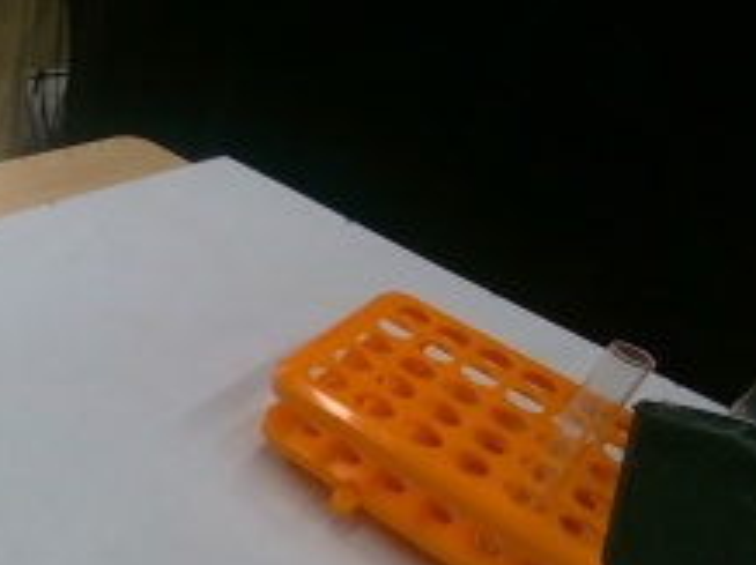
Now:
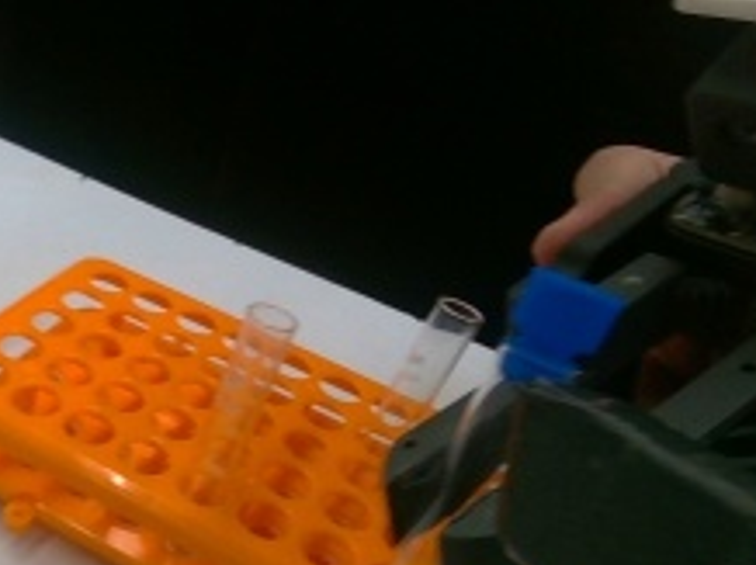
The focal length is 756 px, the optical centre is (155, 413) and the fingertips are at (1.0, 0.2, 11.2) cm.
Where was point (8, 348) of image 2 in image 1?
[342, 359]
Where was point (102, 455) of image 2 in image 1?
[435, 456]
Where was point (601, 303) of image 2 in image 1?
out of view
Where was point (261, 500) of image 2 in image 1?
[576, 514]
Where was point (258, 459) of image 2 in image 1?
[569, 480]
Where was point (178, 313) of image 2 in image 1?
[477, 348]
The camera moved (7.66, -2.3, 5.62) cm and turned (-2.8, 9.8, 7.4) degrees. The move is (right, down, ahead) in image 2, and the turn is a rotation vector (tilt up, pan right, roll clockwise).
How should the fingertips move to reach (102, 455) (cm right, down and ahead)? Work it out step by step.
Match in image 1: (435, 456)
Lens distortion: small
Corrected for the turn = (435, 456) rotated by (2.8, -9.8, -7.4) degrees = (296, 391)
Disparity in x = 296 - 102 = 194 px
Pixels from centre = 296 - 155 = 141 px
Depth = (focal length · move right - pixels from centre · move ahead) / disparity = (756 · 7.66 - 141 · 5.62) / 194 = (5790.96 - 792.42) / 194 = 4998.54 / 194 = 25.8 cm
Right of the camera = (x - centre x) · depth / focal length = (102 - 155) · 25.8 / 756 = -1.8 cm
Down from the camera = (y - centre y) · depth / focal length = (455 - 413) · 25.8 / 756 = 1.4 cm
Offset = (right, down, depth) - fingertips = (-1.8, 1.4, 25.8) - (1.0, 0.2, 11.2) = (-2.8, 1.2, 14.6) cm
Between the fingers? no
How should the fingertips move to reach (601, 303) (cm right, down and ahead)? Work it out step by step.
Match in image 1: out of view, so can't triangulate
Estimated depth ≈ 12.3 cm
Right of the camera = (x - centre x) · depth / focal length = (601 - 155) · 12.3 / 756 = 7.3 cm
Down from the camera = (y - centre y) · depth / focal length = (303 - 413) · 12.3 / 756 = -1.8 cm
Offset = (right, down, depth) - fingertips = (7.3, -1.8, 12.3) - (1.0, 0.2, 11.2) = (6.3, -2.0, 1.1) cm
Between the fingers? no
